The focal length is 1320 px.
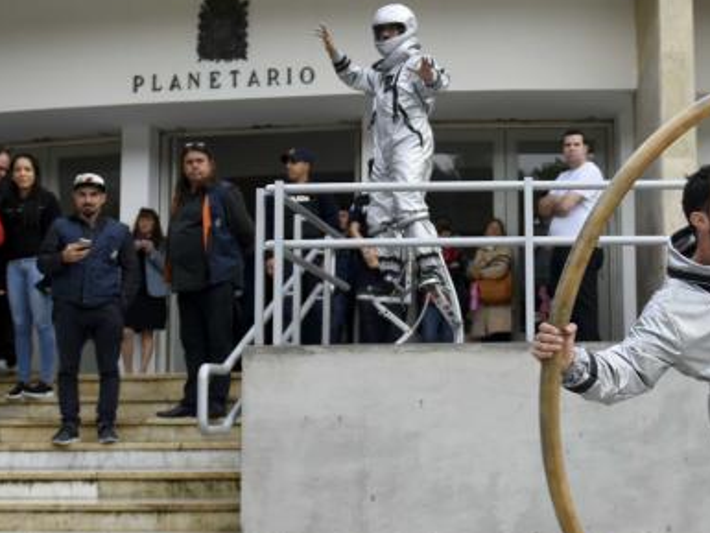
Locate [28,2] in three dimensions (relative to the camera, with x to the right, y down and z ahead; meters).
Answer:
(-3.64, -2.95, 14.81)

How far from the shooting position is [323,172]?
14.9 m

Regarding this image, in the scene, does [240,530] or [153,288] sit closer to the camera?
[240,530]

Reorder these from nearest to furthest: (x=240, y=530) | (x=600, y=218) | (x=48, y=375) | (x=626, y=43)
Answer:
(x=600, y=218), (x=240, y=530), (x=48, y=375), (x=626, y=43)

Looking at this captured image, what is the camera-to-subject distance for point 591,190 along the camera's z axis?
30.3 feet

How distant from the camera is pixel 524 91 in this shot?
44.8 ft

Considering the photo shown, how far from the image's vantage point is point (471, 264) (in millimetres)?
11974

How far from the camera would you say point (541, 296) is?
524 inches

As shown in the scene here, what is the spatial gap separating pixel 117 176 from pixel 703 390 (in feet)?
29.0

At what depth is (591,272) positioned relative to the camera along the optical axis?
9312 millimetres

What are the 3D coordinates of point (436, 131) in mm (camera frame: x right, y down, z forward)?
(910, -1509, 14747)

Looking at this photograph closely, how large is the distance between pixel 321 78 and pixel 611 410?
6407mm

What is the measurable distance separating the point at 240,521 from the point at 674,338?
14.2 feet

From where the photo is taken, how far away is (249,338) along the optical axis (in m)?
9.31

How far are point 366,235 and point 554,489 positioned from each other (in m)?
6.24

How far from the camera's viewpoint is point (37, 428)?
32.6ft

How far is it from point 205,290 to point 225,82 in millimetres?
5065

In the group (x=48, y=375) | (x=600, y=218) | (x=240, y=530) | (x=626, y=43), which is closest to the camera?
(x=600, y=218)

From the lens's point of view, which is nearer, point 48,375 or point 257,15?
point 48,375

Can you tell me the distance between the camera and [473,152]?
14.7m

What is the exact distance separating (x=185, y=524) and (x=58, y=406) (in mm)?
2088

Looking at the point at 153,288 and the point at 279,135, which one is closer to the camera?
the point at 153,288

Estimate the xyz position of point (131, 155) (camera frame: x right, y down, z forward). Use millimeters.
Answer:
(-2503, -1244, 14896)
